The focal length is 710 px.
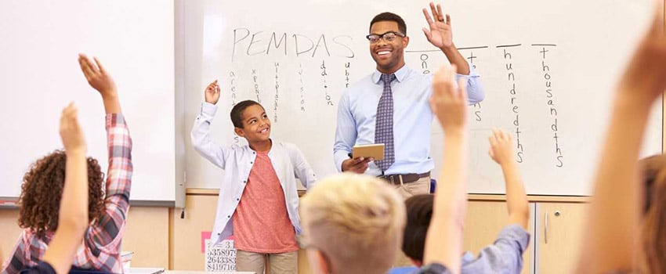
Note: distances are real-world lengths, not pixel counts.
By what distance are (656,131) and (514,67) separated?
2.46 feet

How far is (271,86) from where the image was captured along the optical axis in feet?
12.8

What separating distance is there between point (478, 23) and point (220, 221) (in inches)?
66.4

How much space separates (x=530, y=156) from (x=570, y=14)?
74 centimetres

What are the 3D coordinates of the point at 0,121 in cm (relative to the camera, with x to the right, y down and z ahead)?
(-194, -9, 415)

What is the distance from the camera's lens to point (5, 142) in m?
4.13

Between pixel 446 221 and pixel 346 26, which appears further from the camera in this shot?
pixel 346 26

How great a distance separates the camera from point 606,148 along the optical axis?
0.83m

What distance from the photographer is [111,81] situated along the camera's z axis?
77.8 inches

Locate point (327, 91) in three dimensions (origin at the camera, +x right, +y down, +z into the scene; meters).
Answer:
(-0.03, -0.24, 3.85)

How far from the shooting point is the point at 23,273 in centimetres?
165

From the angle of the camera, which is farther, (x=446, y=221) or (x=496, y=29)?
(x=496, y=29)

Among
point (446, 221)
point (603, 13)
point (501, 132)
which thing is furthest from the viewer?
point (603, 13)

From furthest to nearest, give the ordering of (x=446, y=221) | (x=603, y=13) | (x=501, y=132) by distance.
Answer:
(x=603, y=13), (x=501, y=132), (x=446, y=221)

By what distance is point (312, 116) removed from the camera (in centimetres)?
388

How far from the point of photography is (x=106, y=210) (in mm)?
1848

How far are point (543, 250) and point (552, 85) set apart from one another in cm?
84

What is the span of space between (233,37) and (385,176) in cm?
121

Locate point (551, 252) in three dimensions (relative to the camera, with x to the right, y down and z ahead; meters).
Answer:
(1.11, 0.59, 3.60)

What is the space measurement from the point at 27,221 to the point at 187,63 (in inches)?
92.3

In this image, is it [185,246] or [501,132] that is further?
[185,246]

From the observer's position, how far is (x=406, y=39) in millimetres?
3545

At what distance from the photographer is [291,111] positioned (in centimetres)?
389
